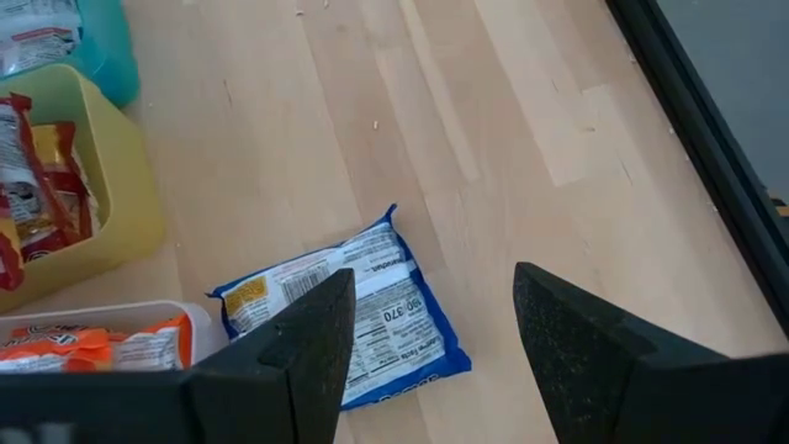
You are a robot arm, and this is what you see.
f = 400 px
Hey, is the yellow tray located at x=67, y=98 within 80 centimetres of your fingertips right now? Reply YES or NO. YES
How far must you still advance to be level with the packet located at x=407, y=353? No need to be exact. 10 centimetres.
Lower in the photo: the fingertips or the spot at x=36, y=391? The spot at x=36, y=391.
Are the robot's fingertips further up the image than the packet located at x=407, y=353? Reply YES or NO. YES.
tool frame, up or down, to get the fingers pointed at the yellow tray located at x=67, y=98 Up.
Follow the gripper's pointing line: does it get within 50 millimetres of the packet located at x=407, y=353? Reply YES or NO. NO
